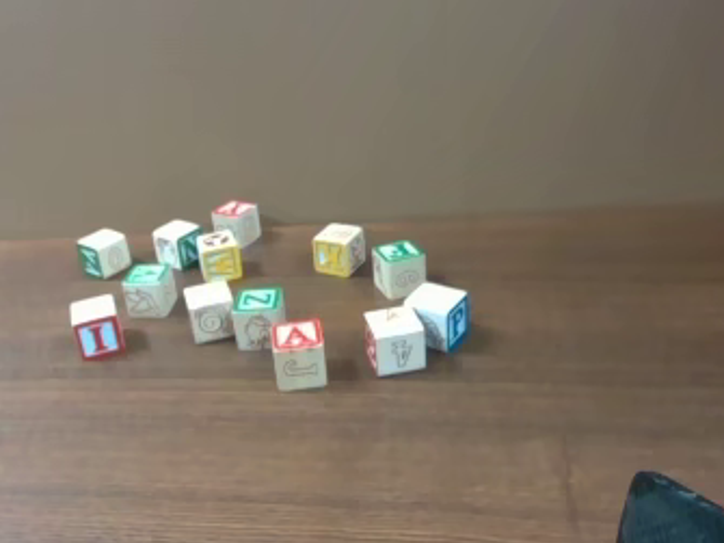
1. So is the plain whitish cube located at (398, 349) left of the fingers, or right of them?
right
2. Robot, how far forward along the gripper's pointing direction is the plain whitish cube located at (398, 349) from your fingertips? Give it in cm. No need to be exact. Just the number.
28
3. Right or left: which way to slide the gripper toward the green-faced cube located at (258, 310)?
left
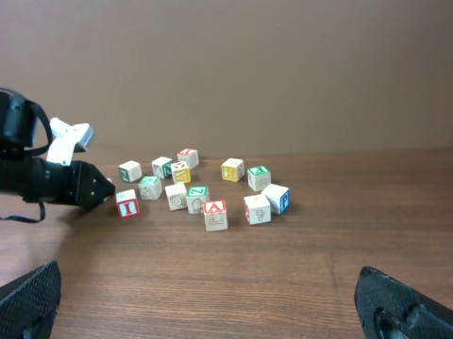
4. So is the plain whitish cube located at (259, 213) left of the fingers, or right of them?
right
5. Robot, how far forward along the gripper's pointing direction is the plain whitish cube located at (259, 213) from your fingertips? Give it in cm. No need to be exact. Just the number.
28
6. Right or left: which way to slide the gripper toward the stray cube located at (277, 193)?
right
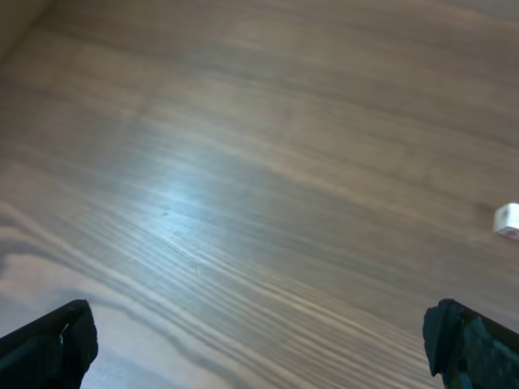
7. So is the stray cube located at (516, 223) left of the fingers, or right of them?
right
8. Robot, how far forward along the gripper's pointing direction is the stray cube located at (516, 223) from your fingertips? Give it in cm. No need to be exact. Just the number.
27
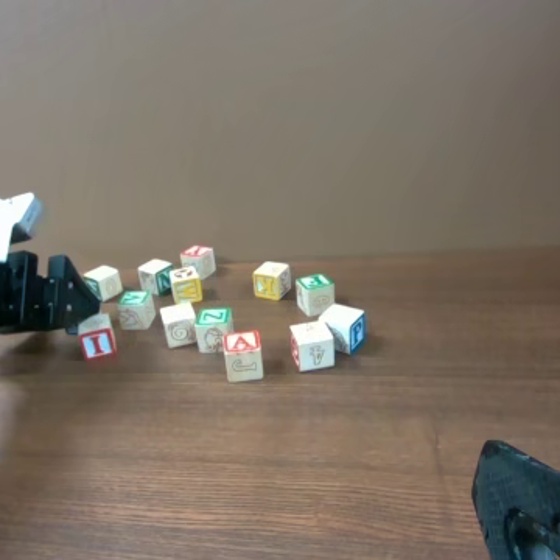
9. So is the plain whitish cube located at (176, 313) left of the fingers, or right of them?
left
10. Robot, how far forward along the gripper's pointing direction is the plain whitish cube located at (176, 313) from your fingertips? Give it in cm. No need to be exact. Just the number.
35
